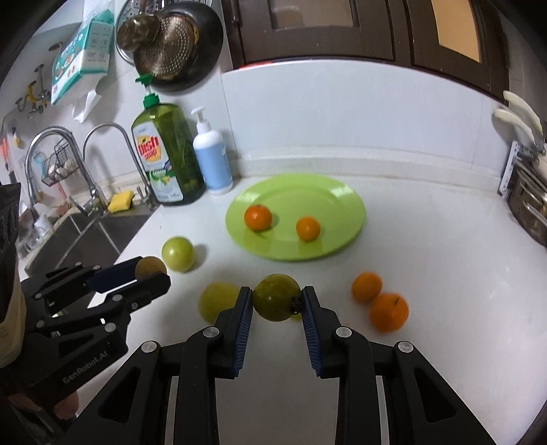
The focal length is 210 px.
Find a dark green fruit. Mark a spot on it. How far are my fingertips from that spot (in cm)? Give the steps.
Where the fingertips would meet: at (278, 293), depth ≈ 12.9 cm
Dark green fruit: at (276, 297), depth ≈ 11.0 cm
Ahead = object depth - fingertip depth = 11.0 - 12.9 = -1.9 cm
Right of the fingertips ≈ -0.1 cm
Down from the fingertips ≈ -0.3 cm
Total distance = sqrt(ahead^2 + right^2 + down^2) = sqrt((-1.9)^2 + (-0.1)^2 + (-0.3)^2) = 1.9 cm
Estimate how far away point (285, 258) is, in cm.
25.5
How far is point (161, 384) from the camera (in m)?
0.054
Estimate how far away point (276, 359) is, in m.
0.182
